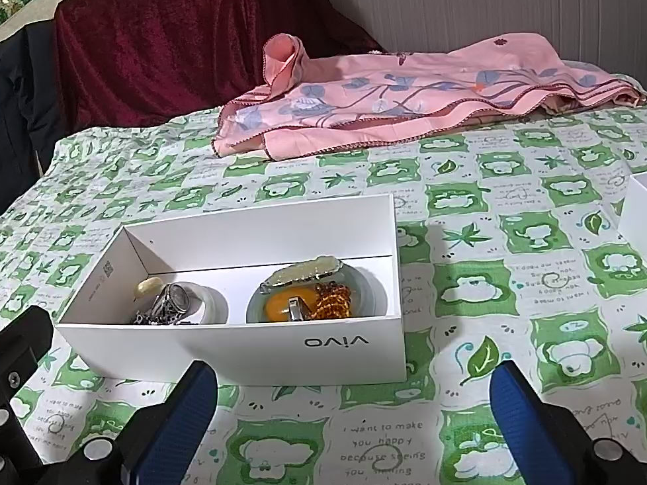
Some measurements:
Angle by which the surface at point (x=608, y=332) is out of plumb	90°
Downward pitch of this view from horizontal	36°
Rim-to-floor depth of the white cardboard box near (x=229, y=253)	4 cm
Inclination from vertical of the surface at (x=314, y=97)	78°
